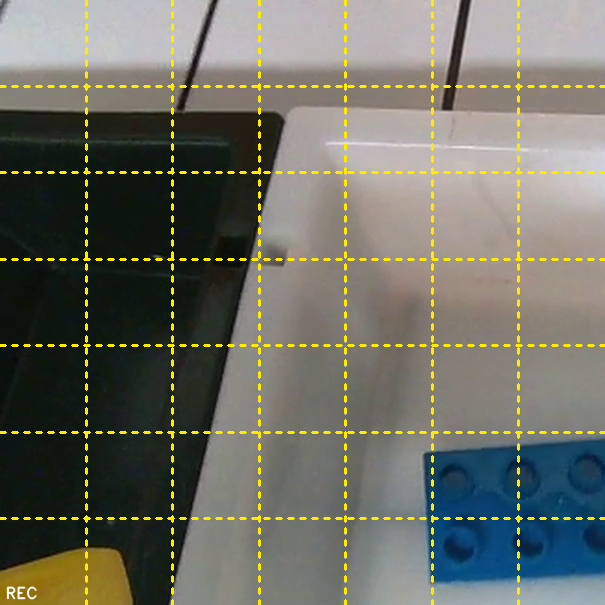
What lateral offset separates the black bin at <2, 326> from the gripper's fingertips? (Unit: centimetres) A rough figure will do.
Left: 12 cm.
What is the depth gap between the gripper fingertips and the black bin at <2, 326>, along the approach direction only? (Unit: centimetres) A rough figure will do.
13 cm.
